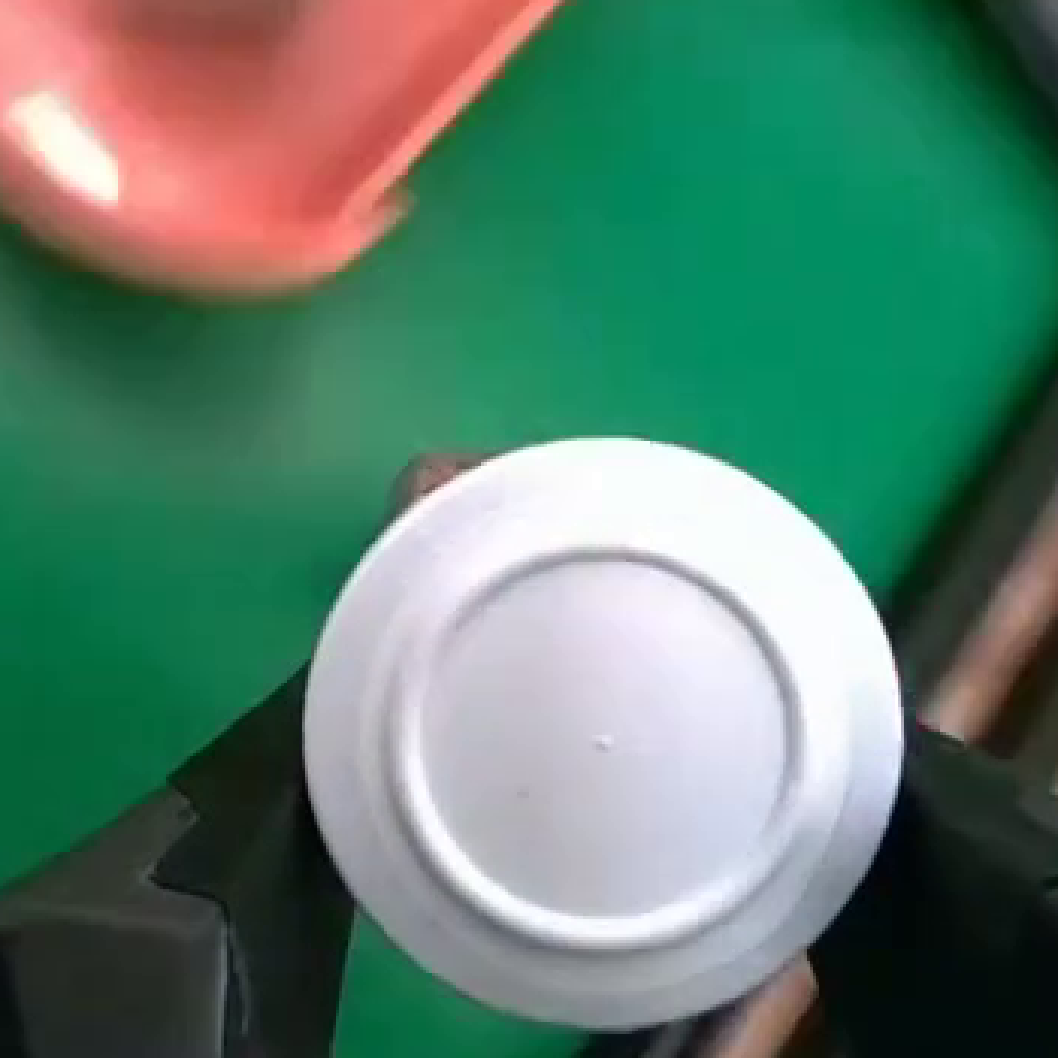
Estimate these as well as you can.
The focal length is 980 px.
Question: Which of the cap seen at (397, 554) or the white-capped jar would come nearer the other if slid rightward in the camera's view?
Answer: The cap.

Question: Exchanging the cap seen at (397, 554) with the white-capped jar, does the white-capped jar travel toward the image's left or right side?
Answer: Left.

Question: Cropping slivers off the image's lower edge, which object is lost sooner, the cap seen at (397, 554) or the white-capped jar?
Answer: The white-capped jar.

